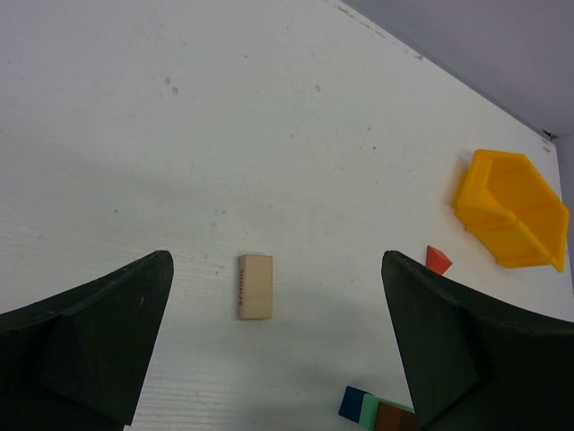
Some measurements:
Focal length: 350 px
Relative to the camera, is the red wedge at pixel <438, 259> farther off than the tan block at pixel <256, 286>? Reply YES or NO. -> YES
Relative to the camera, is the surface at <69, 385> nearer than the surface at <472, 73>? Reply YES or NO. -> YES
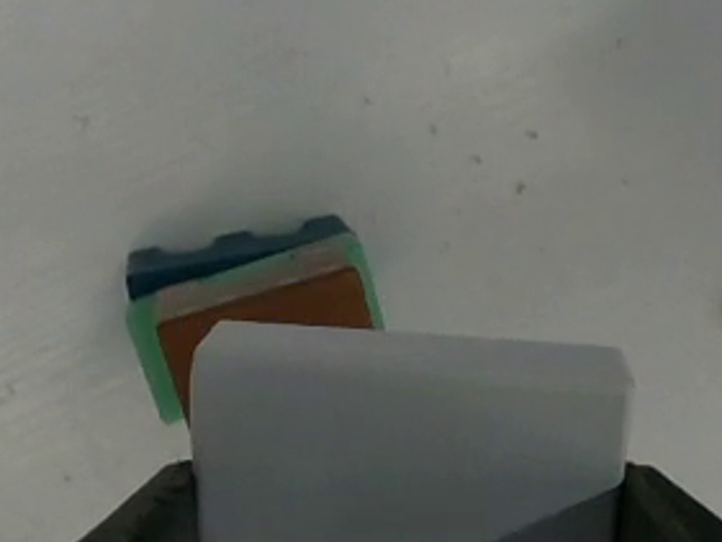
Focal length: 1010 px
Relative to the camera, is the white block at pixel <409, 435> farther off than the surface at <538, 335>? Reply YES or NO. -> NO
Relative to the camera, is the surface at <237, 504> nearer than the surface at <258, 168>? Reply YES or NO. -> YES
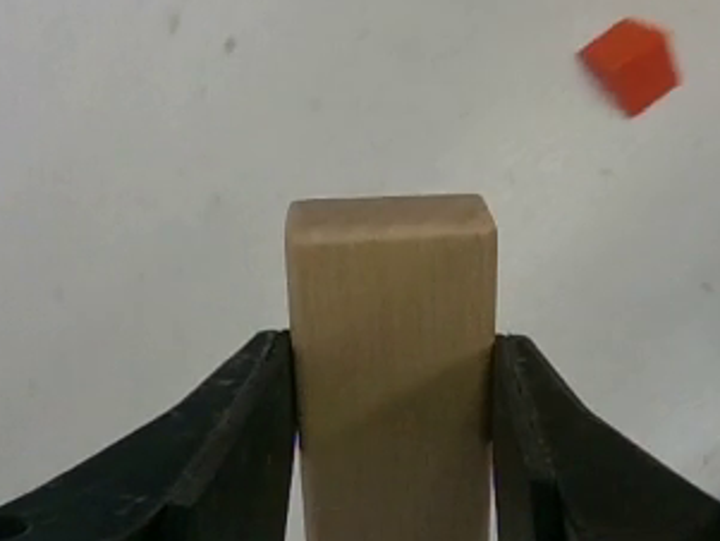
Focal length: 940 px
Relative to the camera, is the small red cube at pixel <630, 65> farther off than the pale tan wooden block at pixel <391, 374>? Reply YES or NO. -> YES
Relative to the camera, is the surface at <410, 298> nearer than the surface at <647, 159>? Reply YES or NO. -> YES
